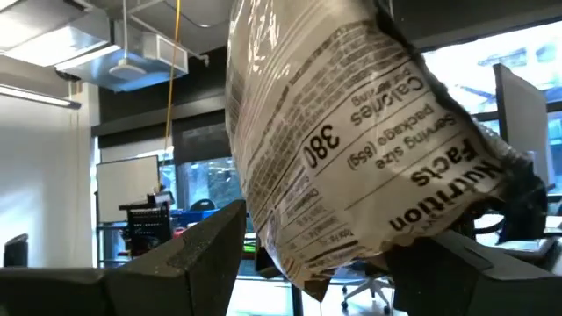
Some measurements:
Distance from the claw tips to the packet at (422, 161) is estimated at 5.2 cm.
